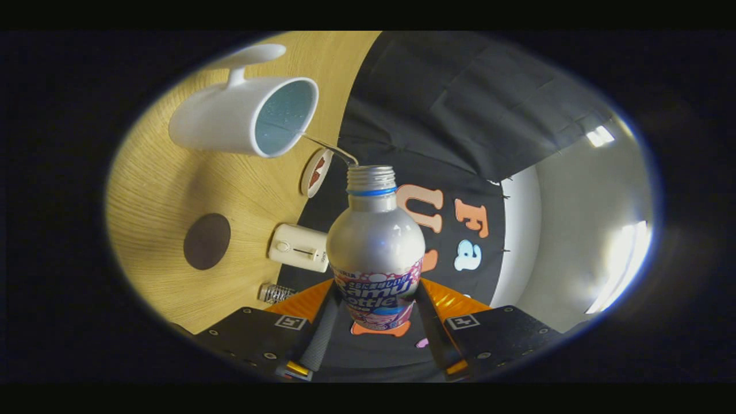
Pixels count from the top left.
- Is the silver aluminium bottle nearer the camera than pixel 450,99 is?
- Yes
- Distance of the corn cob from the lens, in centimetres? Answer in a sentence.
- I don't see any corn cob in this image.
